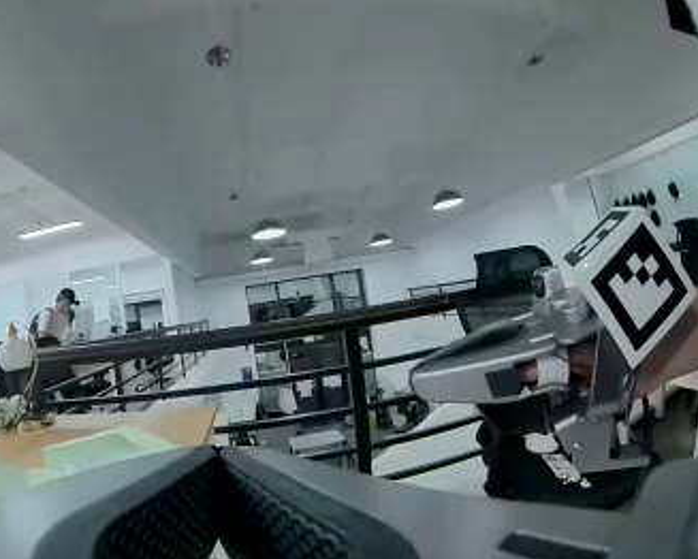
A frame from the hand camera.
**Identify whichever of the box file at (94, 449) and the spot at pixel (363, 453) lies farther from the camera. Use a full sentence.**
Between the box file at (94, 449) and the spot at pixel (363, 453), the one lying at greater depth is the spot at pixel (363, 453).

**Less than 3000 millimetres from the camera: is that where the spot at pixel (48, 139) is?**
yep

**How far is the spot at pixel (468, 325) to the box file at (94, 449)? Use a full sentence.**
The distance from the spot at pixel (468, 325) to the box file at (94, 449) is 1389 millimetres.

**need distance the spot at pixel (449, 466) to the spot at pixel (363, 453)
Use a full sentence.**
Between the spot at pixel (449, 466) and the spot at pixel (363, 453), the distance is 524 millimetres.

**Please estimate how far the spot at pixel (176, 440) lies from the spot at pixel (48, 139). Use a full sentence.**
The direct distance between the spot at pixel (176, 440) and the spot at pixel (48, 139) works out to 1892 millimetres.

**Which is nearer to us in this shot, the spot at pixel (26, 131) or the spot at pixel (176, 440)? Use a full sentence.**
Between the spot at pixel (26, 131) and the spot at pixel (176, 440), the one more in the foreground is the spot at pixel (176, 440).

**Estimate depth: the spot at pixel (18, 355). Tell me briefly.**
The depth of the spot at pixel (18, 355) is 702 millimetres.

